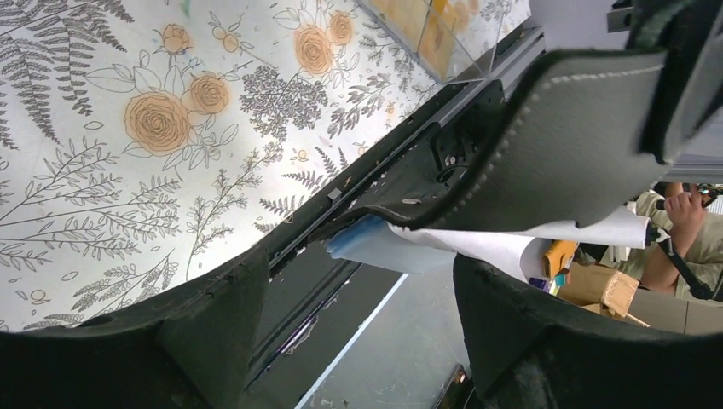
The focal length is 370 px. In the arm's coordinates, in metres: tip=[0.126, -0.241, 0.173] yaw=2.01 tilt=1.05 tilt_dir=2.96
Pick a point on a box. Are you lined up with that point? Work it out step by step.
Box: pixel (420, 21)
Spot straight below the gripper: (357, 254)
Offset right in the image ≈ 0.248 m
Offset up in the image ≈ 0.205 m
Image right, in the arm's axes = (cos(yaw), sin(yaw)) = (cos(2.01), sin(2.01)) = (-0.425, 0.905)
Image up, in the arm's axes = (-sin(yaw), cos(yaw)) = (-0.905, -0.425)
Move = offset right × image right + offset up × image up = 0.248 × (-0.425, 0.905) + 0.205 × (-0.905, -0.425) = (-0.291, 0.137) m
Target = tip + move = (0.126, -0.241) + (-0.291, 0.137) = (-0.165, -0.104) m
Length of the move = √((-0.291)² + 0.137²) = 0.322 m
Lined up (within 0.02 m)? 0.322 ≥ 0.02, so no
